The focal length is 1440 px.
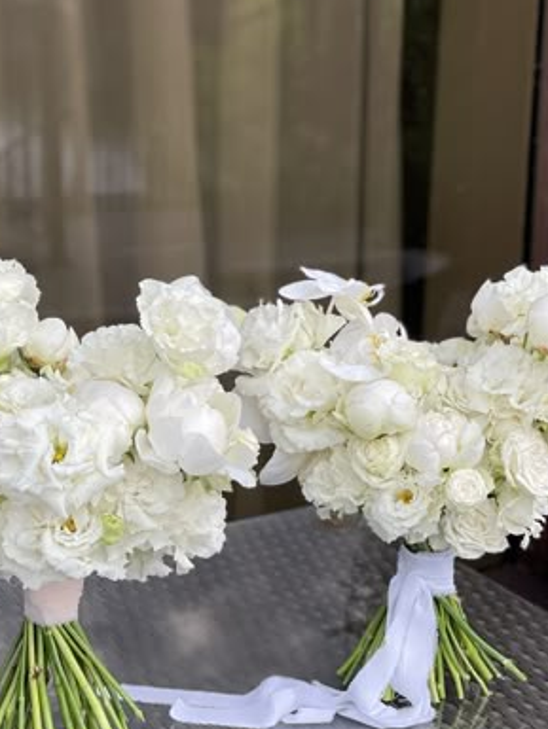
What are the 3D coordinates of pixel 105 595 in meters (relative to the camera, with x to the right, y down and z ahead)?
(-0.20, 0.27, 1.69)

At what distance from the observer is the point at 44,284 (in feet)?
8.02

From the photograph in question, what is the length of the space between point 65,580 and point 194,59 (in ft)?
4.65

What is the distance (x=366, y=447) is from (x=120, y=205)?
130cm

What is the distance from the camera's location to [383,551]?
1834 mm

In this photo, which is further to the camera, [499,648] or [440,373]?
[499,648]

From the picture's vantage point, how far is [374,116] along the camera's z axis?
2.71 m

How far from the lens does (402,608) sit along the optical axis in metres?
1.43

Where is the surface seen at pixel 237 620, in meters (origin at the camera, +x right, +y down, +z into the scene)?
(-0.04, 0.29, 1.66)

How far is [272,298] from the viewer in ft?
8.81

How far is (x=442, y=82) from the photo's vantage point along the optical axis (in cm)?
277

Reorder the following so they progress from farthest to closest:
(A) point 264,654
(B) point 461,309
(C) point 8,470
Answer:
1. (B) point 461,309
2. (A) point 264,654
3. (C) point 8,470

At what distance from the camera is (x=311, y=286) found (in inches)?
52.3

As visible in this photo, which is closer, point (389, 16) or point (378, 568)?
point (378, 568)

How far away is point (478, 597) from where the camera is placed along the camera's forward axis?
1.72 metres

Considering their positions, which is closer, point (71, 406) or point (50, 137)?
point (71, 406)

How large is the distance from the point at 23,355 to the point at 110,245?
1.25m

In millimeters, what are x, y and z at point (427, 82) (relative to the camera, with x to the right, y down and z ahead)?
(293, -539, 2757)

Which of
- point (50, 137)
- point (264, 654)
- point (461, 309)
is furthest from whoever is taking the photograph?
point (461, 309)

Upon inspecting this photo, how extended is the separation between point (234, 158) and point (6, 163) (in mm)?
430

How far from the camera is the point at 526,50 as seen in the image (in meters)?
2.71

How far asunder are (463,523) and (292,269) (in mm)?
1419

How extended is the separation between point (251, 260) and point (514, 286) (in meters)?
1.34
